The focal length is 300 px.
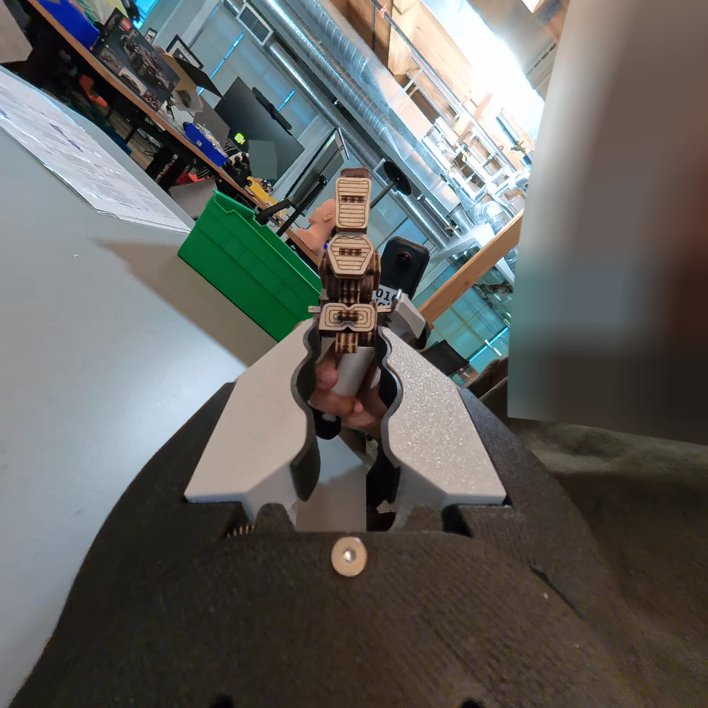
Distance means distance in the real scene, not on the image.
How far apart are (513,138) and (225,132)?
2.85m

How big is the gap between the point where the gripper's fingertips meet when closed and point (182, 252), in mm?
373

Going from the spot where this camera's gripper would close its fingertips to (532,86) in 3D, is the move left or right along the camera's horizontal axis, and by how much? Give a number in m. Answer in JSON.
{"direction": "right", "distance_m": 1.212}

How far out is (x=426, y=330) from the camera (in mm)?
219

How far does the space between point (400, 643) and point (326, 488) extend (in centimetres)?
25.5

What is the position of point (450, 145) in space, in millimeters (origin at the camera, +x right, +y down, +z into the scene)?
(1348, -2898, 4135)

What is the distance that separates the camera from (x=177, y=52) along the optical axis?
8.363 ft

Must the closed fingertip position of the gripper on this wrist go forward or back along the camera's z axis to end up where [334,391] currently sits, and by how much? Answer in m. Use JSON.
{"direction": "forward", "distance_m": 0.102}

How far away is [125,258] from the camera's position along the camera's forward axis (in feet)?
1.00

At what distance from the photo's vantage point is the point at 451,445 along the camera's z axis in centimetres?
7.5

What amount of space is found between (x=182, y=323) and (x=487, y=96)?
430.9cm

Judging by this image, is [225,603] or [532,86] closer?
[225,603]

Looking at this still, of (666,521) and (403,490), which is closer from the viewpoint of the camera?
(403,490)

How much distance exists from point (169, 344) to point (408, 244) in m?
0.23

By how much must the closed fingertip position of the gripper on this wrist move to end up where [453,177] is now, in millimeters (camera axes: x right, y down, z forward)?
(1390, -2445, 3988)

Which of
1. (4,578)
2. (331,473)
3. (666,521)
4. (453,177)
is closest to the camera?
(4,578)

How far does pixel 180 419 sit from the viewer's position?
0.676ft

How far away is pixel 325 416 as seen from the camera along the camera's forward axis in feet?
0.89

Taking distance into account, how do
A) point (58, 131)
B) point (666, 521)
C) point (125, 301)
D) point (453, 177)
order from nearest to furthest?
point (666, 521), point (125, 301), point (58, 131), point (453, 177)

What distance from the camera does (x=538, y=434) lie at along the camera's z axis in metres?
0.28

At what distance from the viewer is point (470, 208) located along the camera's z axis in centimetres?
434.4

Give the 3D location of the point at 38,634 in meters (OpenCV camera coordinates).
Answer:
(-0.102, 0.091, 0.097)

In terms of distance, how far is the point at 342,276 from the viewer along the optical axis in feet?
0.41

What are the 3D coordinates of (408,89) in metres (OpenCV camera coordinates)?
(0.789, -3.832, 4.308)

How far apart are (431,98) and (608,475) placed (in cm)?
543.4

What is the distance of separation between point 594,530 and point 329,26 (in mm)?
5704

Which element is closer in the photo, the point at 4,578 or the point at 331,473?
the point at 4,578
